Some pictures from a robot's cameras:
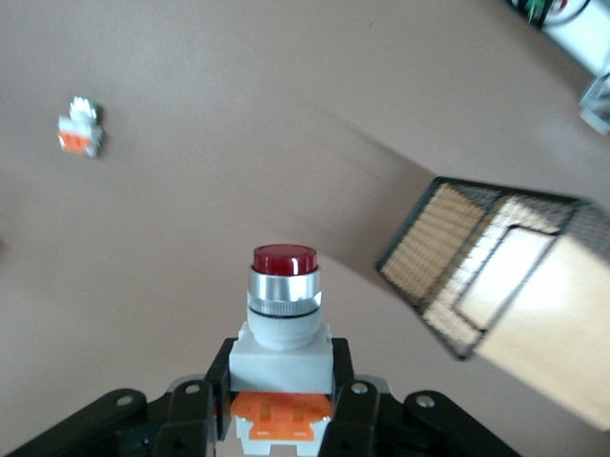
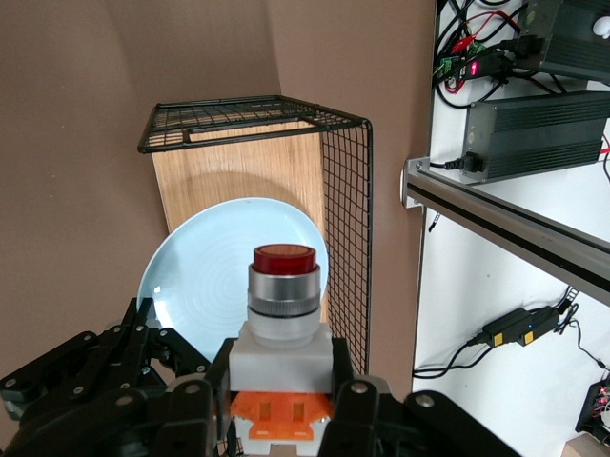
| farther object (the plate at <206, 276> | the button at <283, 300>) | the plate |
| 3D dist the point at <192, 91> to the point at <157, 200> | 5.7 in |
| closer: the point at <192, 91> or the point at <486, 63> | the point at <192, 91> |
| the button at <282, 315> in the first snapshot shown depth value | 5.1 in |
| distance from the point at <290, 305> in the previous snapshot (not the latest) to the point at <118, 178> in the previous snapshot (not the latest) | 17.1 in |
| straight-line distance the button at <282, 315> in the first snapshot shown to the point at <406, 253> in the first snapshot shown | 15.4 in |
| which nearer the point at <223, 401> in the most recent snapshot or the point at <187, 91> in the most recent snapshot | the point at <223, 401> in the most recent snapshot |
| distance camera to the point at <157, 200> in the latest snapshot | 18.8 in |
